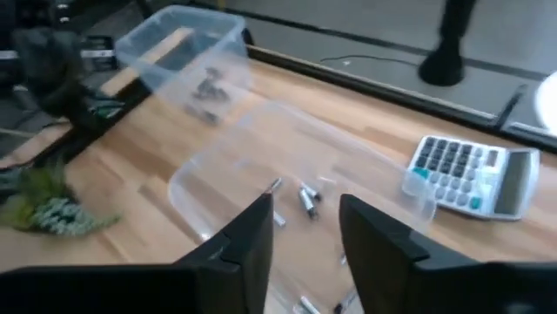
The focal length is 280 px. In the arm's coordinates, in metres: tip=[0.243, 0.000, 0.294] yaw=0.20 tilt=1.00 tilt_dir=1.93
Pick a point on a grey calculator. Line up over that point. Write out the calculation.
Grey calculator: at (471, 174)
Going straight down, the gripper lands at: (349, 312)
Error right in the picture ≈ 0.190 m
Error up in the picture ≈ 0.162 m
Picture right, in the arm's axes = (cos(yaw), sin(yaw)) = (cos(0.20), sin(0.20)) = (0.980, 0.199)
Picture up, in the arm's axes = (-sin(yaw), cos(yaw)) = (-0.199, 0.980)
Move = error right × picture right + error up × picture up = 0.190 × (0.980, 0.199) + 0.162 × (-0.199, 0.980) = (0.154, 0.197) m
Goal = tip + move = (0.243, 0.000) + (0.154, 0.197) = (0.397, 0.197) m
Distance to move = √(0.154² + 0.197²) = 0.250 m
Already lined up (within 0.02 m)? 0.250 ≥ 0.02, so no
